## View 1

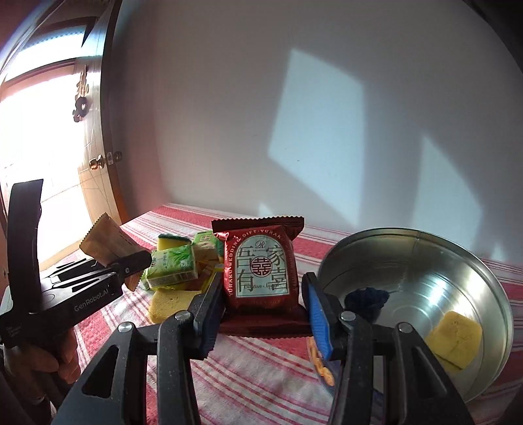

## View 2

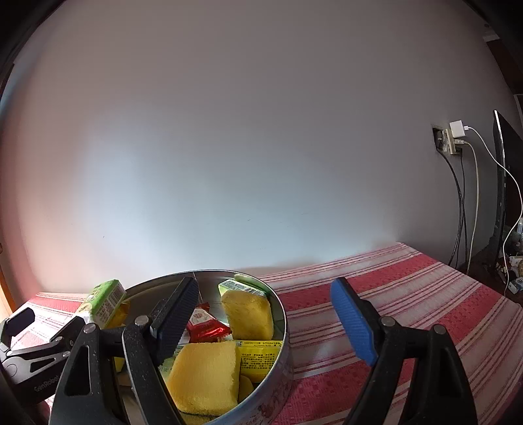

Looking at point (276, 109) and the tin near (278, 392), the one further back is point (276, 109).
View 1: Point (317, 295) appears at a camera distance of 9.1 cm.
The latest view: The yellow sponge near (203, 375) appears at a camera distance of 11.9 cm.
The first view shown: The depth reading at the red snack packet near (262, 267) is 10.7 cm.
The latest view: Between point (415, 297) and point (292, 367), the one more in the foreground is point (292, 367).
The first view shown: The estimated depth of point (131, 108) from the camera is 61.8 cm.
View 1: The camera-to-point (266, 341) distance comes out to 19.3 cm.
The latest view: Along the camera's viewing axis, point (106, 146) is 32.4 cm out.
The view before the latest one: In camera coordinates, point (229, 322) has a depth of 9.6 cm.
